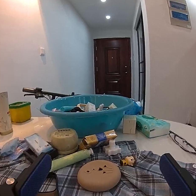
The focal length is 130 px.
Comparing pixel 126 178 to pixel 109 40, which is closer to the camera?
pixel 126 178

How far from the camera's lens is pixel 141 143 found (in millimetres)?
341

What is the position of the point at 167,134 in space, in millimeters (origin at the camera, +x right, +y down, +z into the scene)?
(232, 117, 376)

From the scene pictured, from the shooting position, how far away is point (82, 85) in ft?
9.731

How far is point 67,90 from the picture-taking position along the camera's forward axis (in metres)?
2.176

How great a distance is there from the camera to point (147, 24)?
1.359m

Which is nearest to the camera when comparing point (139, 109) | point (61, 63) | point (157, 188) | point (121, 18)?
point (157, 188)

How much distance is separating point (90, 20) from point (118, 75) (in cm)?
197.4

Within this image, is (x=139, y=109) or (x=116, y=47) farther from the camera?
(x=116, y=47)

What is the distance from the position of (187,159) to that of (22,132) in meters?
0.569

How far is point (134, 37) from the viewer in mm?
3174

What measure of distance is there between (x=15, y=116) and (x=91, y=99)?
39.7 centimetres

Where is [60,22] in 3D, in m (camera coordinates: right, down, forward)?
(-0.608, -1.239, 1.786)

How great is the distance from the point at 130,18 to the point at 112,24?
0.652 meters

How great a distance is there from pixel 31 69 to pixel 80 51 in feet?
5.950

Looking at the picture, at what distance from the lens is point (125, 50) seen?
13.034 feet

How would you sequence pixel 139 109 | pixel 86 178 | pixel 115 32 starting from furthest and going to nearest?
pixel 115 32 → pixel 139 109 → pixel 86 178

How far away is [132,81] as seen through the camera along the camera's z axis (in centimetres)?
401.6

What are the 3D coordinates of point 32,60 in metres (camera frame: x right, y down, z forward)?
(-0.705, -0.427, 1.246)

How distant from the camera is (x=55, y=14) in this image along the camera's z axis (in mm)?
1600

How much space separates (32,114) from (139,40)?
2737 millimetres

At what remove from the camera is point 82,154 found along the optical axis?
26.9 centimetres

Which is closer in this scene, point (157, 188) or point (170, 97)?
point (157, 188)
